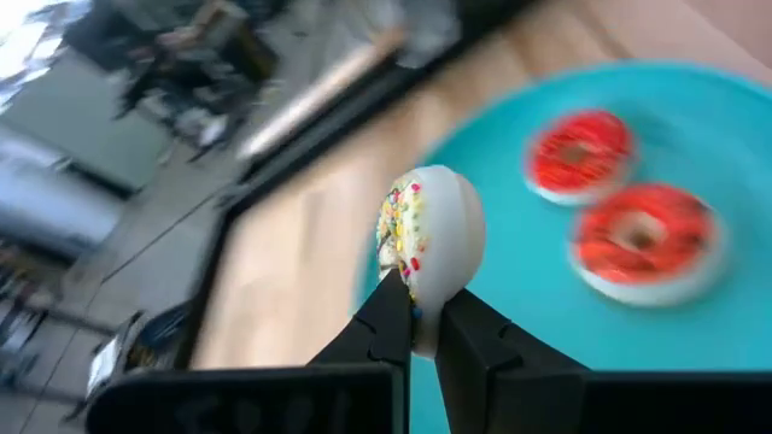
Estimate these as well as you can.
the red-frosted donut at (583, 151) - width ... 4.5 centimetres
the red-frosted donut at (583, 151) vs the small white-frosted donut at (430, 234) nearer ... the small white-frosted donut
